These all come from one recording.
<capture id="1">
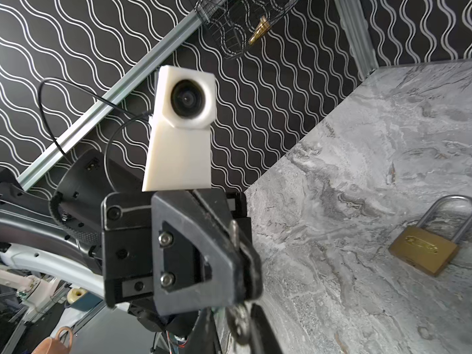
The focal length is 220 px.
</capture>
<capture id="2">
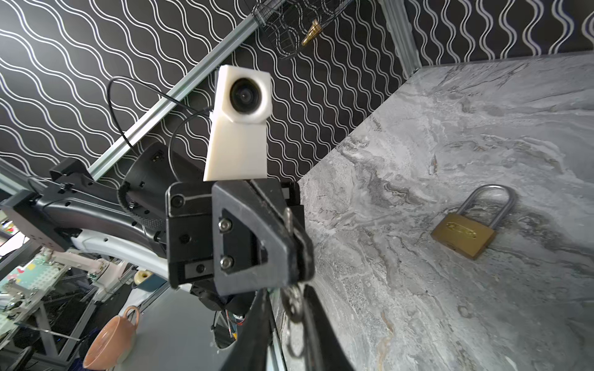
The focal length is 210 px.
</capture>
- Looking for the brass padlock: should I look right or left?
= right
